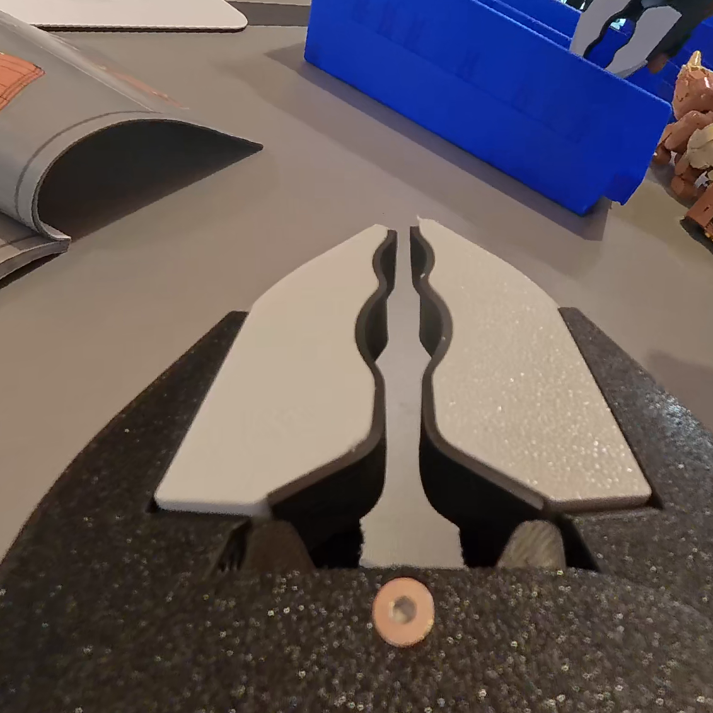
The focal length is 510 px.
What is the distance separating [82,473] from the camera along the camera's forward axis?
7.5 cm

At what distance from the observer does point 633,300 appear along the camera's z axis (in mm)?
315

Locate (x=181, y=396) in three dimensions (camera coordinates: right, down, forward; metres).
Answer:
(-0.026, 0.005, 0.083)

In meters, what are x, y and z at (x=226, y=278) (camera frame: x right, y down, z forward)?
(-0.055, -0.037, 0.224)

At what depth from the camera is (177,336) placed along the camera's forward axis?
20.0 cm

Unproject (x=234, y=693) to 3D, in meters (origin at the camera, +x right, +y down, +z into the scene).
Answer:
(-0.010, 0.028, 0.052)

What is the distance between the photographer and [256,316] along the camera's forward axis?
9.6cm

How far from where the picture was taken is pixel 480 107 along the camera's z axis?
1.127 feet

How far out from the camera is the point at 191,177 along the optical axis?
257 mm

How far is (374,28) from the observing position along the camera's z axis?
13.40 inches

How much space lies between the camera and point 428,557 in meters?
0.178

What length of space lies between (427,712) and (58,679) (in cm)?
3.3

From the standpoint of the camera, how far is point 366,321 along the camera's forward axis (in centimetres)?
9.5

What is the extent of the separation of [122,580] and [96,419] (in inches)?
4.82
